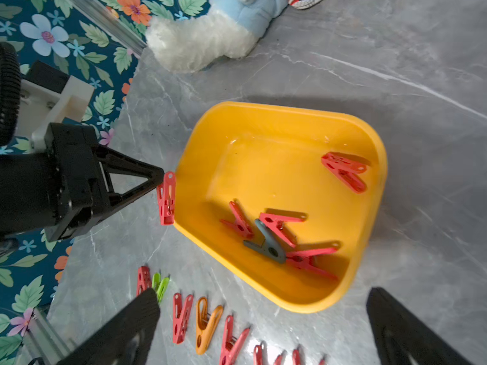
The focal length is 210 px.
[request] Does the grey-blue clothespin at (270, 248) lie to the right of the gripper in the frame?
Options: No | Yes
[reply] Yes
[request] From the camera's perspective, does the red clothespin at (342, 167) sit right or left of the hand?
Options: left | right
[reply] right
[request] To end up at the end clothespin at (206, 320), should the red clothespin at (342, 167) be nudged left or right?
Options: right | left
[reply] left
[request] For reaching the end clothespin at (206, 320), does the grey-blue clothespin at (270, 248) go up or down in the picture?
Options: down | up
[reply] down
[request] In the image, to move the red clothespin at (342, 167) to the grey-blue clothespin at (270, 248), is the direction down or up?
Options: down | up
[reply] down
